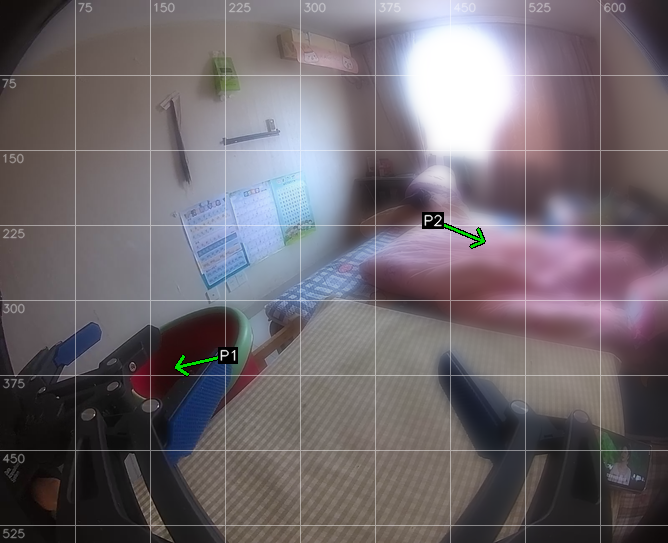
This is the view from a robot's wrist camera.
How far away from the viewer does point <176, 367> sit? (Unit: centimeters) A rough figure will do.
approx. 43 cm
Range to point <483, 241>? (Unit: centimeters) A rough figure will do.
approx. 101 cm
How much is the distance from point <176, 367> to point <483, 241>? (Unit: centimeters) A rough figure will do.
approx. 121 cm
